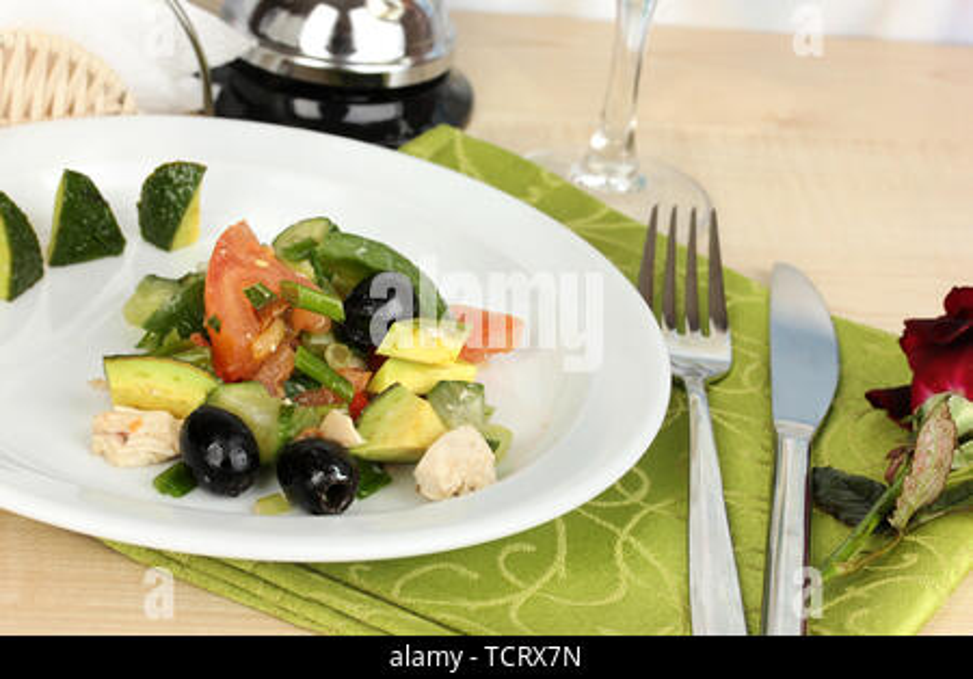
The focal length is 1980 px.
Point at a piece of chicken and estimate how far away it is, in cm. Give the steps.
Pixel: (135, 437)
Edges: (91, 435), (178, 437)
Span in pixels = sqrt((178 - 91)**2 + (437 - 435)**2) = 87 px
True span ~ 2.9 cm
Depth = focal length * true span / span in pixels = 1980 * 2.9 / 87 = 66.0 cm
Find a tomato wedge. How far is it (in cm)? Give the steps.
Pixel: (234, 303)
Edges: (230, 381), (249, 228)
Span in pixels = sqrt((249 - 230)**2 + (381 - 228)**2) = 154 px
True span ~ 5.6 cm
Depth = focal length * true span / span in pixels = 1980 * 5.6 / 154 = 72.0 cm
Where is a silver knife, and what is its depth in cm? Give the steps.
Pixel: (794, 437)
Edges: (785, 632), (803, 277)
Span in pixels = sqrt((803 - 785)**2 + (632 - 277)**2) = 355 px
True span ~ 13.7 cm
Depth = focal length * true span / span in pixels = 1980 * 13.7 / 355 = 76.4 cm
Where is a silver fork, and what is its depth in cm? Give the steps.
Pixel: (703, 457)
Edges: (673, 210), (721, 634)
Span in pixels = sqrt((721 - 673)**2 + (634 - 210)**2) = 427 px
True span ~ 15.0 cm
Depth = focal length * true span / span in pixels = 1980 * 15.0 / 427 = 69.6 cm
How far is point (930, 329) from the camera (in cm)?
75.5
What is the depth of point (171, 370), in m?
0.697
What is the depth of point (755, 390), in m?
0.792
